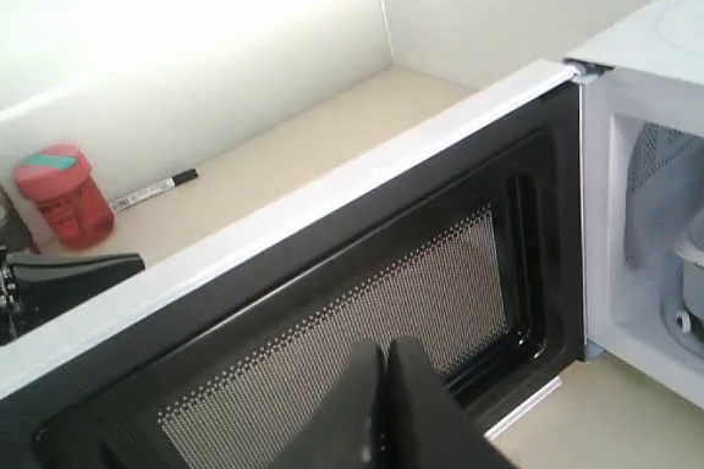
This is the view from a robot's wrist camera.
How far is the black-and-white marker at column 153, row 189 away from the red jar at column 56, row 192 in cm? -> 15.9 cm.
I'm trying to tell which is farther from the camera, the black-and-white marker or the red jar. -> The black-and-white marker.
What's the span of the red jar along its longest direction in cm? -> 13.6 cm.
